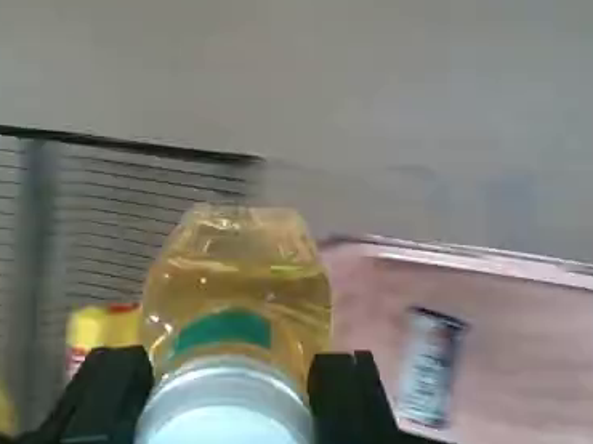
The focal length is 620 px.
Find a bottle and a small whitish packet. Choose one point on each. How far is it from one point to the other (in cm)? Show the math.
Bottle: at (236, 294), depth ≈ 17.1 cm
Small whitish packet: at (436, 334), depth ≈ 49.5 cm
Gap in the image plane ≈ 16.7 cm
Depth gap = 49.5 - 17.1 = 32.4 cm
Distance = √(gap in the image plane² + depth gap²) = √(16.7² + 32.4²) = 36.5 cm
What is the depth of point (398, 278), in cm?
52.3
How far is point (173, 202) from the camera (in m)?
0.60
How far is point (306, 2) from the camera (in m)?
0.56
